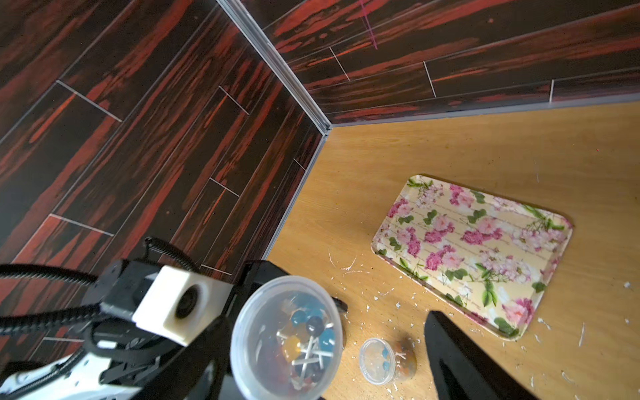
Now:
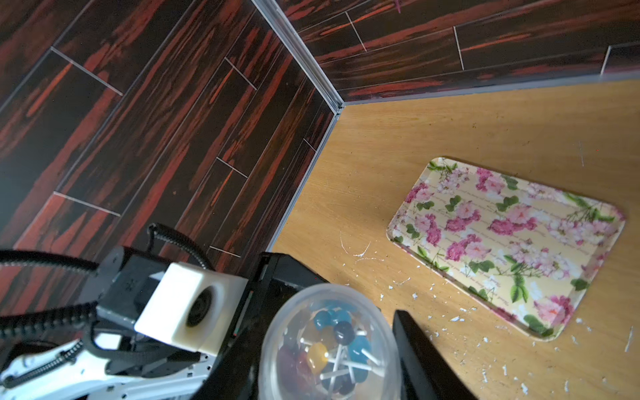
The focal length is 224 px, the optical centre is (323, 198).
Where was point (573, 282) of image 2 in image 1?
[534, 285]
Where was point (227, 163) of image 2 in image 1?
[219, 183]
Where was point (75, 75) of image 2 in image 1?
[78, 104]
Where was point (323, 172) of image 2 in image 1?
[312, 190]
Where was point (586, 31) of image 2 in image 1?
[532, 67]
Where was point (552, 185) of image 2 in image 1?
[513, 199]
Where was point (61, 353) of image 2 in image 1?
[56, 366]
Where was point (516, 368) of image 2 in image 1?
hidden
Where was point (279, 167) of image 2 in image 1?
[270, 186]
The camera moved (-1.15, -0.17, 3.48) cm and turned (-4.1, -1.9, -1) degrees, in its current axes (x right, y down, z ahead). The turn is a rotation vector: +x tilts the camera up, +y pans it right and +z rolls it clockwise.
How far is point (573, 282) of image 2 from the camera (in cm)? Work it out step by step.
In image 1: (534, 285)
Lens distortion: small
Without the rotation = (534, 285) rotated by (4.1, 1.9, 1) degrees = (541, 273)
Disparity in x = 541 - 573 = -32 px
Pixels from centre = 541 - 323 = 218 px
Depth = (focal length * move right - pixels from centre * move ahead) / disparity = (224 * (-1.15) - 218 * 3.48) / (-32) = (-257.6 - 758.64) / (-32) = -1016.24 / (-32) = 31.8 cm
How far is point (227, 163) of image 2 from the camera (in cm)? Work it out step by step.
In image 1: (219, 183)
Lens distortion: small
Without the rotation = (219, 183) rotated by (4.1, 1.9, 1) degrees = (228, 165)
Disparity in y = 165 - 163 = 2 px, too small to triangulate
Estimated depth ≈ 66.8 cm
